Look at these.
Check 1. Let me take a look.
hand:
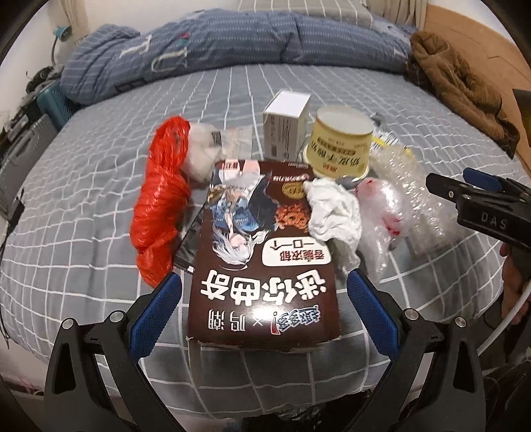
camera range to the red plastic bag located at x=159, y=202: 0.161 m
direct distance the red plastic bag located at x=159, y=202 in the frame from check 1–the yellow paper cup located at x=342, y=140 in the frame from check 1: 0.179 m
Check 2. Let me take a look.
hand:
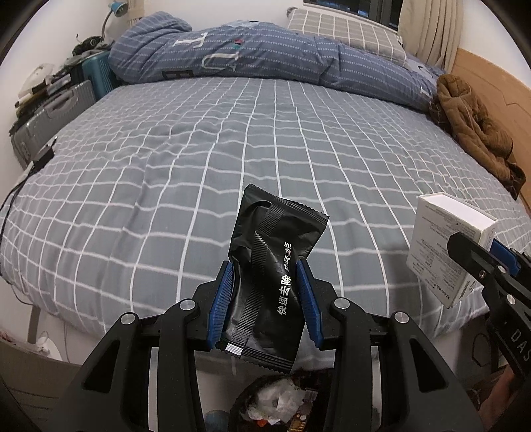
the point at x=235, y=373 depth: 0.130 m
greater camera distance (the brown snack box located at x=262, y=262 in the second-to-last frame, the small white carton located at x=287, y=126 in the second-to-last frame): The small white carton
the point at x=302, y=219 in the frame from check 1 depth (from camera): 0.141 m
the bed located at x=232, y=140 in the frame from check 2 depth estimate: 0.310 m
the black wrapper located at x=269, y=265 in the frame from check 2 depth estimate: 0.110 m
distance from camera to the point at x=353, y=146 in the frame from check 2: 0.330 m
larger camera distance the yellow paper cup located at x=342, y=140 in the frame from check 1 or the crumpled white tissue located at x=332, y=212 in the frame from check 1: The yellow paper cup
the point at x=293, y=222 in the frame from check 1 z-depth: 0.140 m
